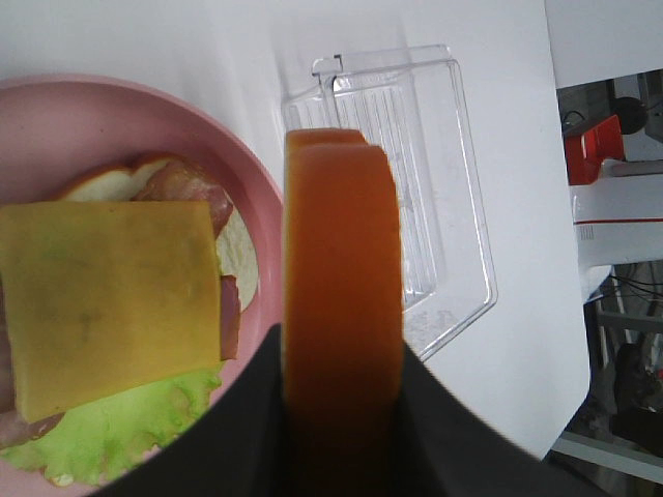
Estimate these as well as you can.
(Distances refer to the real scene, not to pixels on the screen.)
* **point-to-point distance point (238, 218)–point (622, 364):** 297.8 cm
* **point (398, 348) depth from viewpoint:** 7.9 cm
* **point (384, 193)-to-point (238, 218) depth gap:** 18.1 cm
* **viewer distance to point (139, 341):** 21.1 cm
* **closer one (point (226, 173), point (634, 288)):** point (226, 173)
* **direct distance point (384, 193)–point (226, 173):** 19.3 cm
